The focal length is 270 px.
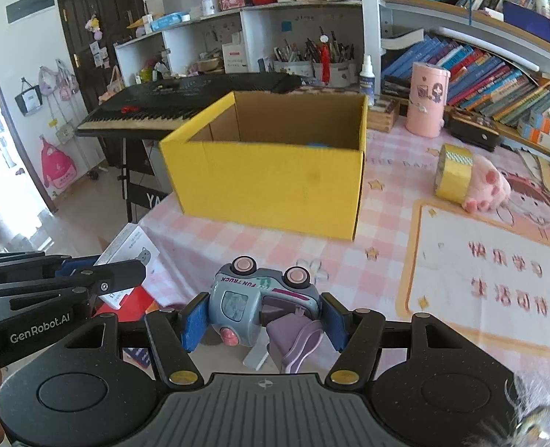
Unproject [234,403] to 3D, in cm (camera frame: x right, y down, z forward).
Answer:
(-0.8, 3.7, 4.7)

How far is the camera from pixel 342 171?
25.7cm

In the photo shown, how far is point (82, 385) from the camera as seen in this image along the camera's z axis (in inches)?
1.65

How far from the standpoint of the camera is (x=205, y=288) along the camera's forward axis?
1.260ft

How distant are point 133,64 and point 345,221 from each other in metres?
1.407

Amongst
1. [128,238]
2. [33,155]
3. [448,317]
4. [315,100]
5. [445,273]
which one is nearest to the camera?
[128,238]

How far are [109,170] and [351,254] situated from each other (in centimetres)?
254.9

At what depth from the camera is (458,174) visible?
12.16 inches

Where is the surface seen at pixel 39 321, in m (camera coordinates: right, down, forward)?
(-0.090, 0.037, 0.070)

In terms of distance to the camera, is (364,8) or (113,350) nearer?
(113,350)

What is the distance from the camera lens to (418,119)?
50.8 centimetres

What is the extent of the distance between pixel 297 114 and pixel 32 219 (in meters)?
2.546

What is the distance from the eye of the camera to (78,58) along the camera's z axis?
1.514 metres

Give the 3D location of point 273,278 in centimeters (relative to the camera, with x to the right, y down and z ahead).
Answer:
(-0.1, 2.6, 12.7)

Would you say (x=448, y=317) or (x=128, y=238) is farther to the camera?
(x=448, y=317)

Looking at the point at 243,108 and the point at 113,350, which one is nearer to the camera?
the point at 113,350

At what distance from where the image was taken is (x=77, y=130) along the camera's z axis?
2.968 ft

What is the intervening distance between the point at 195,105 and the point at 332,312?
76.0 cm

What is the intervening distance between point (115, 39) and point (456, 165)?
191.4 cm

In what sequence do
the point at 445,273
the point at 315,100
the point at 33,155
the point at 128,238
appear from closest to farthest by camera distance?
the point at 128,238 → the point at 445,273 → the point at 315,100 → the point at 33,155

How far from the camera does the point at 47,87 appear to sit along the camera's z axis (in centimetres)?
143.9

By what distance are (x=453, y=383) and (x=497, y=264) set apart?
1.071ft

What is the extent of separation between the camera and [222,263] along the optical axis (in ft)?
1.022
